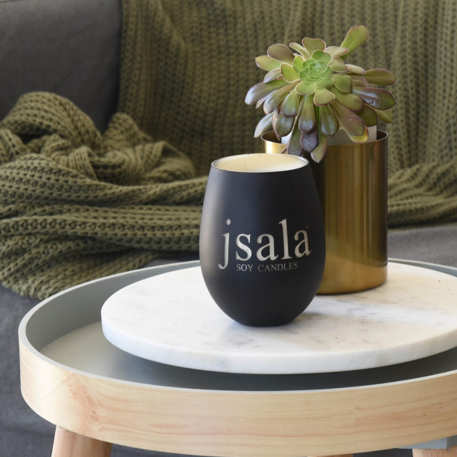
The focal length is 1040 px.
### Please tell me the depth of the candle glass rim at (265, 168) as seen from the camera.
The camera is 80.9 centimeters from the candle glass rim at (265, 168).

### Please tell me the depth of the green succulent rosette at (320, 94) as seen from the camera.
The camera is 80.0 centimeters from the green succulent rosette at (320, 94).

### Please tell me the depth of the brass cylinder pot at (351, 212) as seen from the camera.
The camera is 85.9 centimeters from the brass cylinder pot at (351, 212).

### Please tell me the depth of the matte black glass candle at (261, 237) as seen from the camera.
The camera is 75.2 centimeters from the matte black glass candle at (261, 237).

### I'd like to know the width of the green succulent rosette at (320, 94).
Around 11.8 centimeters, I'd say.

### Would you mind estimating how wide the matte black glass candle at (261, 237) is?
It measures about 9.1 centimeters.

